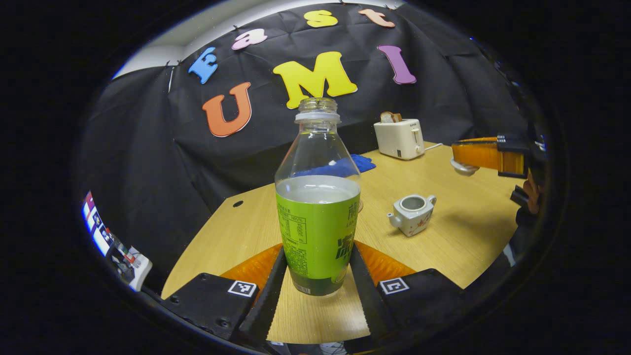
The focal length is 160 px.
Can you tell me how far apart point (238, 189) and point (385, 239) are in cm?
72.8

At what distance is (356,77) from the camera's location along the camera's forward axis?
1.878 feet

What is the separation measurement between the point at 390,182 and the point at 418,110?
0.59 metres

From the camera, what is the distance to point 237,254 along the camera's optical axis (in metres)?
0.28

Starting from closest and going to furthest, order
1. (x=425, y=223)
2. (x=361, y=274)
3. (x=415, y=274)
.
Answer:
(x=415, y=274) < (x=361, y=274) < (x=425, y=223)

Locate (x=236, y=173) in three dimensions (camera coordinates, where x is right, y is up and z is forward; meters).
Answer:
(-0.388, 0.042, 0.704)

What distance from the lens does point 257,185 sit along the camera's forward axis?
0.74 m

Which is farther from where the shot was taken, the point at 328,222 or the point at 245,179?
the point at 245,179

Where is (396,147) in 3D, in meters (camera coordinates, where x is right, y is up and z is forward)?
(0.290, 0.136, 0.503)

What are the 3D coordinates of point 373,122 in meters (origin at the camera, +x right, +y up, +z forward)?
(0.273, 0.310, 0.656)

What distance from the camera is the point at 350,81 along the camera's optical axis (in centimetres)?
58.3

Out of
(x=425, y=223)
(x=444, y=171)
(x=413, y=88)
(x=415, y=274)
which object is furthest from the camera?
(x=413, y=88)

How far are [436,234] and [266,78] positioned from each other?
2.865 feet

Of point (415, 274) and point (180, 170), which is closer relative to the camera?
point (415, 274)

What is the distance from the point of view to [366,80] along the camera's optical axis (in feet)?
1.88

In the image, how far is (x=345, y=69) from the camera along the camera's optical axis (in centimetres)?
56.0

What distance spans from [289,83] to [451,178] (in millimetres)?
750

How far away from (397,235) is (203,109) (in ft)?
3.19

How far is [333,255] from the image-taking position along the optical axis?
0.10 meters

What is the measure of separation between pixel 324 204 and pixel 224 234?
0.42 metres

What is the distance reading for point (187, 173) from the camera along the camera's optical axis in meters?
0.63

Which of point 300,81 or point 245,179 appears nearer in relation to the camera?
point 300,81

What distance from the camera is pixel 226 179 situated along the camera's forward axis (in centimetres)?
71.2
